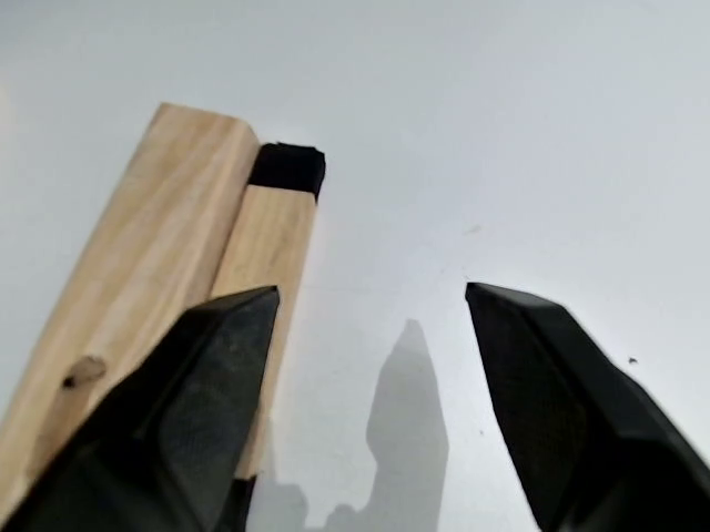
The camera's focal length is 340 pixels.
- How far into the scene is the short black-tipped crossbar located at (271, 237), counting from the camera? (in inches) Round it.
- Roughly 5 in.
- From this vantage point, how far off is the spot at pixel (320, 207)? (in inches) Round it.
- About 5 in from the camera.
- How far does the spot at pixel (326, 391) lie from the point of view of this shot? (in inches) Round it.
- Somewhere near 4 in.
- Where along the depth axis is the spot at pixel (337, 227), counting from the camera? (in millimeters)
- 134 mm or so.
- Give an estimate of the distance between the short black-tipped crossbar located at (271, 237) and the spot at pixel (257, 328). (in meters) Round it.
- They're about 0.05 m apart.
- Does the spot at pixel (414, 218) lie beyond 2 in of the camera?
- Yes
